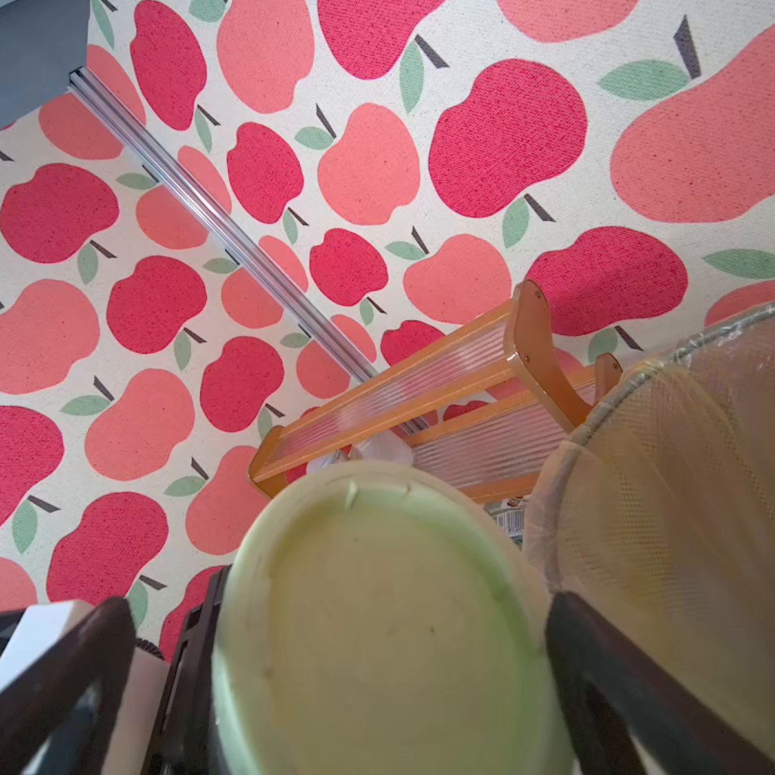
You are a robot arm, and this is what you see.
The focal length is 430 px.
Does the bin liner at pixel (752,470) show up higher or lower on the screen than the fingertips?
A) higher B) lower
A
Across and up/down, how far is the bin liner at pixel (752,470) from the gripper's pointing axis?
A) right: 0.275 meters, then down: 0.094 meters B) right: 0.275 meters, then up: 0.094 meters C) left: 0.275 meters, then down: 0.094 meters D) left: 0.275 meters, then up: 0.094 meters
A
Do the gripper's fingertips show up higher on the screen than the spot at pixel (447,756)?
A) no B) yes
B
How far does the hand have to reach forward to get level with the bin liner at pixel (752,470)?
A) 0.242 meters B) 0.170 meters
B
